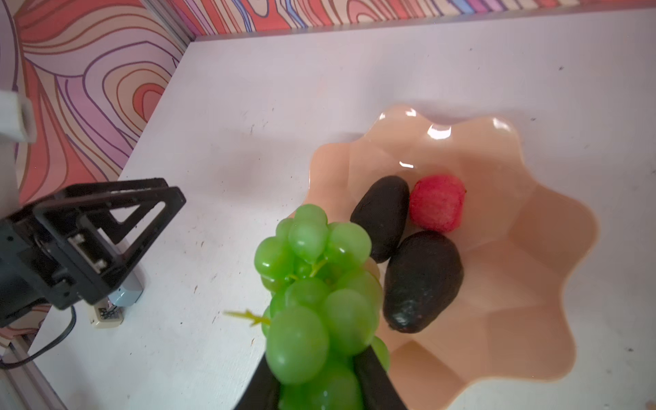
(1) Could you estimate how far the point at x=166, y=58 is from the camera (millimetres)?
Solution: 574
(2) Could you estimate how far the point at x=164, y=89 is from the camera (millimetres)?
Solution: 585
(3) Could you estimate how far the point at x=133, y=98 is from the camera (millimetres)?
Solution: 527
